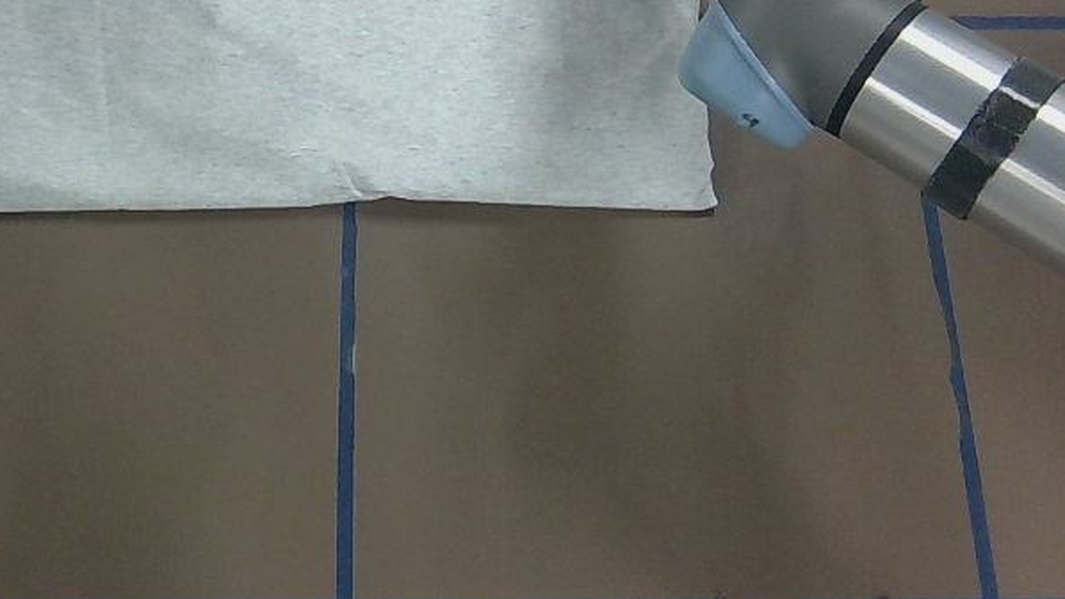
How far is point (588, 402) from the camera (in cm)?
80.2
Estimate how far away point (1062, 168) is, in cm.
54.4
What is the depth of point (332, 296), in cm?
82.5
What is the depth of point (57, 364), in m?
0.81
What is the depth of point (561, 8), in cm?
89.1
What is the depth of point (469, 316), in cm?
82.3
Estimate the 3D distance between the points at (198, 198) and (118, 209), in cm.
5.6
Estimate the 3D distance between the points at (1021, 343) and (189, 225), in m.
0.56
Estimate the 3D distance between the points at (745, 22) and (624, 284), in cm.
26.5
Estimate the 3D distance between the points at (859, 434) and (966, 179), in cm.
28.4
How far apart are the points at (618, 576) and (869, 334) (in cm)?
23.4
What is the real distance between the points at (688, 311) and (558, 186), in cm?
11.9
